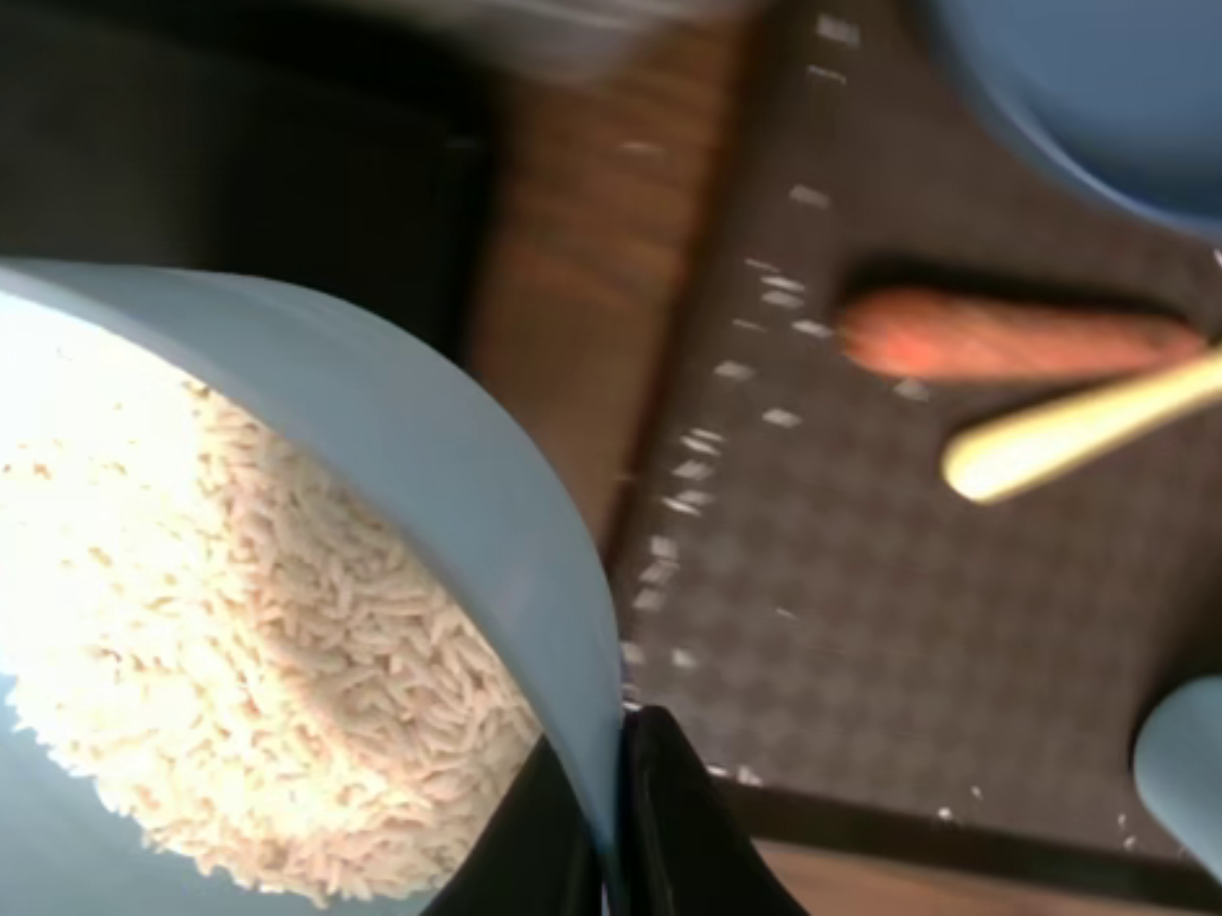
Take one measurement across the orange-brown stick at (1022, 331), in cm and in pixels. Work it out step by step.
Real size ≈ 2.2 cm
Edge pixels: (1022, 304), (1022, 380)
Size in the image = 380 − 304 = 76 px
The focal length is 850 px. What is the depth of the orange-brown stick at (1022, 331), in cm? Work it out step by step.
Depth = focal length × real size / size in the image = 850 × 2.2 / 76 = 24.6 cm
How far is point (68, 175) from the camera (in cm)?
22.3
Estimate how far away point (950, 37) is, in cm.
22.7
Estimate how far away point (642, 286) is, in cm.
25.3
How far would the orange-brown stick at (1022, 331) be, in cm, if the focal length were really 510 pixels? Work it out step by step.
Depth = focal length × real size / size in the image = 510 × 2.2 / 76 = 14.8 cm
